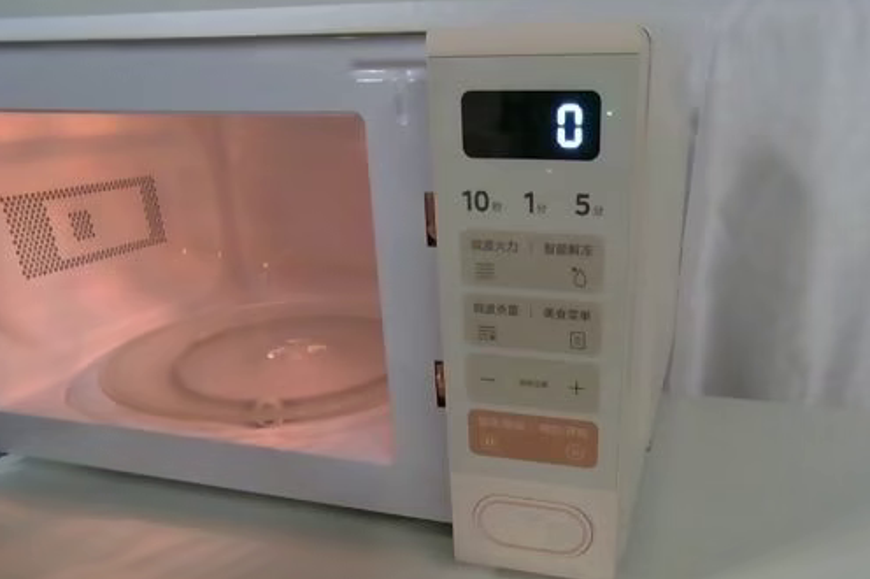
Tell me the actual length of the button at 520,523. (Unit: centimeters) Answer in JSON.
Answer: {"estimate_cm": 5.6}
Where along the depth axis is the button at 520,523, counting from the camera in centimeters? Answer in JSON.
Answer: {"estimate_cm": 32.6}
